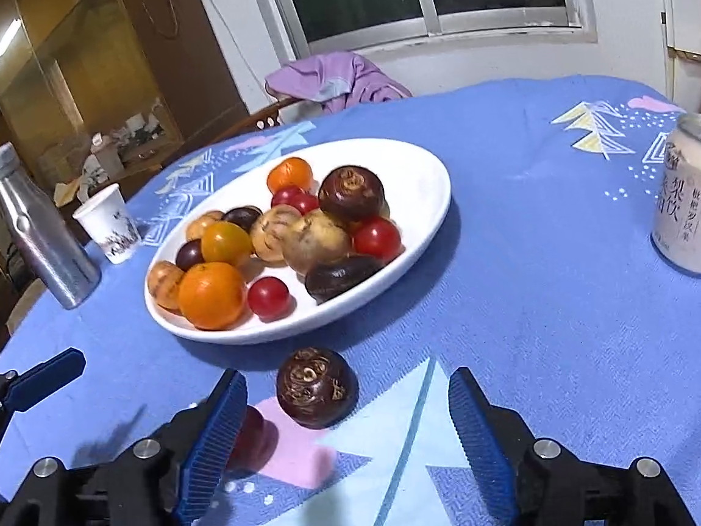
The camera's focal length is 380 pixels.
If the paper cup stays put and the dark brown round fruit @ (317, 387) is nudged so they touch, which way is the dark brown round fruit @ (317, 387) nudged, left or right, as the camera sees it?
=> left
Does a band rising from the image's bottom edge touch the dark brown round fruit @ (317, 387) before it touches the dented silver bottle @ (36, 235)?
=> yes
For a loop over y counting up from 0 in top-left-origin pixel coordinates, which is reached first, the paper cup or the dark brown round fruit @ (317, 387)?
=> the paper cup
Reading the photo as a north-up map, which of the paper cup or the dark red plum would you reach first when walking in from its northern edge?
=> the paper cup
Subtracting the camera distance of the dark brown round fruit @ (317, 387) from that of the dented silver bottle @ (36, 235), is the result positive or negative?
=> positive
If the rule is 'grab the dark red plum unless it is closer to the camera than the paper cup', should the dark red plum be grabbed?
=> no
